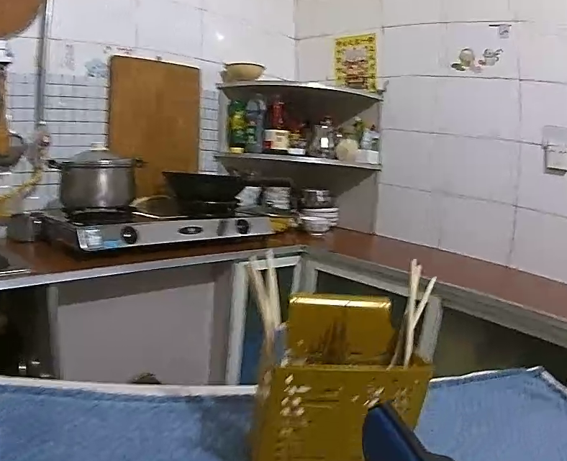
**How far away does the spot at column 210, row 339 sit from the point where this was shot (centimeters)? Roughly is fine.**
142 centimeters.

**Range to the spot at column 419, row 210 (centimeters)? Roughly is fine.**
Roughly 188 centimeters from the viewpoint.

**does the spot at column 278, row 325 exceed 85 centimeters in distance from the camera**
no

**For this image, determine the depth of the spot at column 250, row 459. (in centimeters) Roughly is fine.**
40 centimeters.

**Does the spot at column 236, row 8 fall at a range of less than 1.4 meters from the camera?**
no

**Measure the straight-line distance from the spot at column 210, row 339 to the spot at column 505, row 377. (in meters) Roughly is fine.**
Around 1.01 meters.

